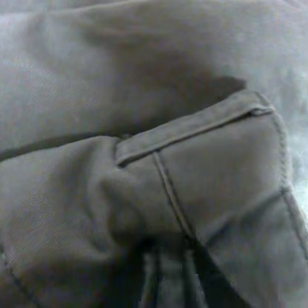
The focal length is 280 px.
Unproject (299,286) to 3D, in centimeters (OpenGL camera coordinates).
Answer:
(5.3, -4.8, -9.7)

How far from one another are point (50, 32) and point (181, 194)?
0.082 meters

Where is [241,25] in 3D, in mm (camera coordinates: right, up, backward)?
(39, 58, -122)

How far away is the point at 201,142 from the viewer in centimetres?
10.9

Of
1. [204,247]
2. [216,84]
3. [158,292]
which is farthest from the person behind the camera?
[216,84]

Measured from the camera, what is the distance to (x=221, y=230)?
10.5 centimetres

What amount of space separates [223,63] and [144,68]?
35 mm

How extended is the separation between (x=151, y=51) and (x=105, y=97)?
0.091 feet

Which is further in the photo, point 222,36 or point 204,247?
point 222,36

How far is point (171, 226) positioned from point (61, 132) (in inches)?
2.24

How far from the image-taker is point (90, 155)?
10.8 cm

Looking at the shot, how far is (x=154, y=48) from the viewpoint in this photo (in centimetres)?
11.9

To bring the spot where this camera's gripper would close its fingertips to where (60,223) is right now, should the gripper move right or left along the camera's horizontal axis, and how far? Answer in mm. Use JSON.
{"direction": "left", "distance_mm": 39}

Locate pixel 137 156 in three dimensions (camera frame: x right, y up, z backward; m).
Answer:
(-0.006, -0.001, -0.108)

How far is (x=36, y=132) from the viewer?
11.1 cm

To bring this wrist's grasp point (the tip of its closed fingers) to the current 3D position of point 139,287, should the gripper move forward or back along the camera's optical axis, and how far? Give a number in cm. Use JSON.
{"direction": "back", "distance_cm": 2.9}

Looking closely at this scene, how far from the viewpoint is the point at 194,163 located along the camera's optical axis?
107 millimetres

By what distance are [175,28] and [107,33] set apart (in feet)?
0.094

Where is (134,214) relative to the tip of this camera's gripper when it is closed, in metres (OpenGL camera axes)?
(-0.012, 0.011, -0.011)

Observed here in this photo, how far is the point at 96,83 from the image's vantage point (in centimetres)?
11.6

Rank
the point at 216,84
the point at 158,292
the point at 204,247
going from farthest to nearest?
the point at 216,84
the point at 204,247
the point at 158,292

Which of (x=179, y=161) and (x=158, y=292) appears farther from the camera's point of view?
(x=179, y=161)

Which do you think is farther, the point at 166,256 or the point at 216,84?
the point at 216,84

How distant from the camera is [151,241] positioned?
0.104 metres

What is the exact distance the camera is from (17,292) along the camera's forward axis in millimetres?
99

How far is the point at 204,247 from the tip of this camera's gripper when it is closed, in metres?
0.014
